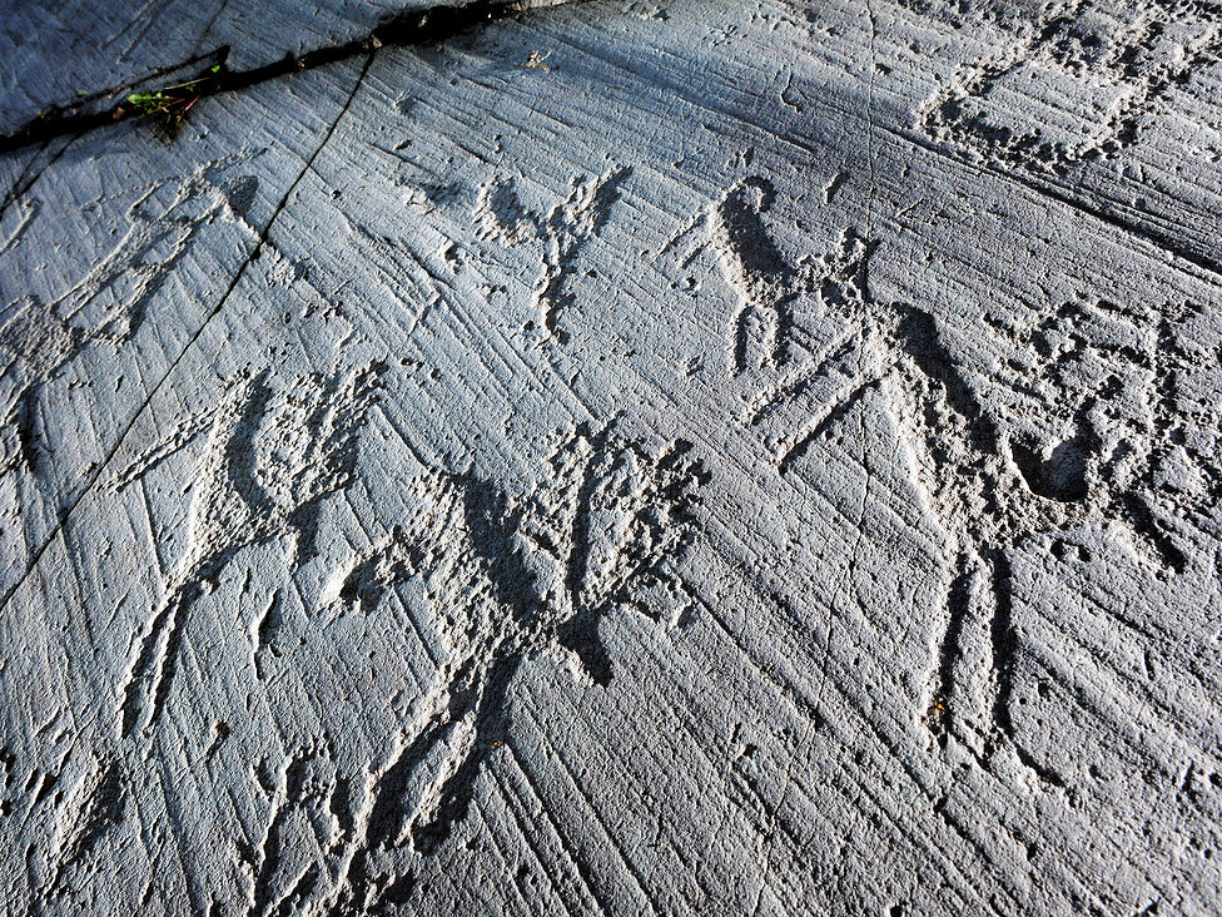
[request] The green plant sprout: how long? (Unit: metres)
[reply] 0.090 m
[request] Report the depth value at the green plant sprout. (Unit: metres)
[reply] 0.785 m
